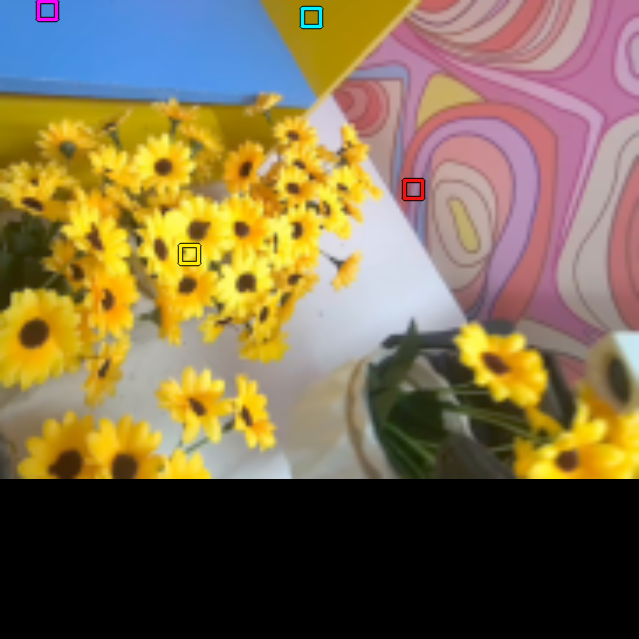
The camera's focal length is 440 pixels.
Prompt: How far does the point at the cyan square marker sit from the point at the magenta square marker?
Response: 27.0 centimetres

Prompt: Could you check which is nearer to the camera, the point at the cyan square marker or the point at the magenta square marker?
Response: the point at the magenta square marker

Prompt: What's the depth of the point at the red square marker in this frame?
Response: 86.2 centimetres

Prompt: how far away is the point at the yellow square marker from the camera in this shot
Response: 23.4 centimetres

